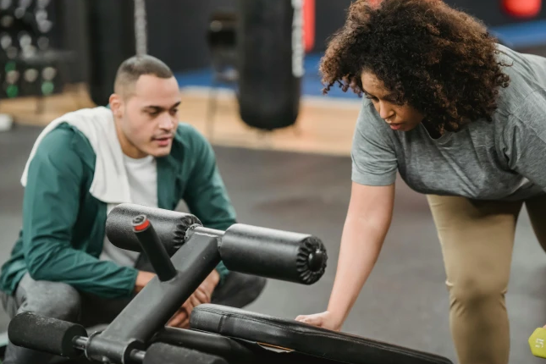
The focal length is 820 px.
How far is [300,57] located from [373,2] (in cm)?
413

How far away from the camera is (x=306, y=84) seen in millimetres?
8719

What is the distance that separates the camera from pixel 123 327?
3.74 feet

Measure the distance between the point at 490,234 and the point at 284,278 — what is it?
866mm

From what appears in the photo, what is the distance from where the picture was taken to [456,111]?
59.0 inches

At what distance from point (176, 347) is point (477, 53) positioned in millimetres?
786

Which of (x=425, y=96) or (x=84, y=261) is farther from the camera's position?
(x=84, y=261)

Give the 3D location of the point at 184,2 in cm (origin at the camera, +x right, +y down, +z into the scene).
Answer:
(-98, -198, 914)

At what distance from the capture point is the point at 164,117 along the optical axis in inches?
81.4

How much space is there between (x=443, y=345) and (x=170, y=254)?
5.13ft

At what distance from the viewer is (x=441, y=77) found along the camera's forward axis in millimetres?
1477

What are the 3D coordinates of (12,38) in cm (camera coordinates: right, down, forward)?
(-238, -131, 756)

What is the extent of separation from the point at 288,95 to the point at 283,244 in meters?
4.42

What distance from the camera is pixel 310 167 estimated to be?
5.26 metres

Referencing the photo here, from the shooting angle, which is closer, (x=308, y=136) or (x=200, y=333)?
(x=200, y=333)

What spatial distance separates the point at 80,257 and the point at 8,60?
580 cm

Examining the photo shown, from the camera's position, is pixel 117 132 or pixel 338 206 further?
pixel 338 206

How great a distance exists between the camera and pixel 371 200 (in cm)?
172

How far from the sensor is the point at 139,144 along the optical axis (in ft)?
6.91

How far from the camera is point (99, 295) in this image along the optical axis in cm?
200

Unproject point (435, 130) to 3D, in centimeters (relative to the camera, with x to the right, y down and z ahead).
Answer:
(32, -10, 164)

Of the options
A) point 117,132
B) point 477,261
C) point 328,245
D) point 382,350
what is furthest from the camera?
point 328,245

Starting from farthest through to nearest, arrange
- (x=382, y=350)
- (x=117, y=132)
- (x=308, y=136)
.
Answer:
1. (x=308, y=136)
2. (x=117, y=132)
3. (x=382, y=350)
